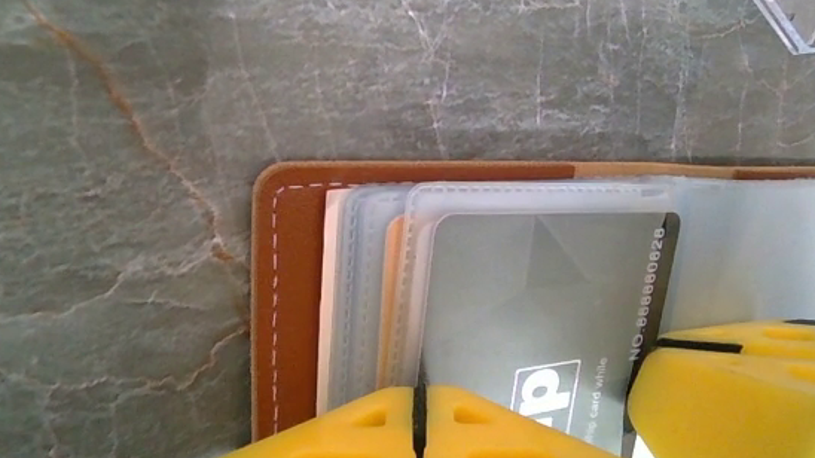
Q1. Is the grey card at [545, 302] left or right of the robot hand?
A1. Looks like right.

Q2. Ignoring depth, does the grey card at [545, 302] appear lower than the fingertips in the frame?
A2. No.

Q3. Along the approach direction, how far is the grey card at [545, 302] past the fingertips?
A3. Something like 1.5 cm.

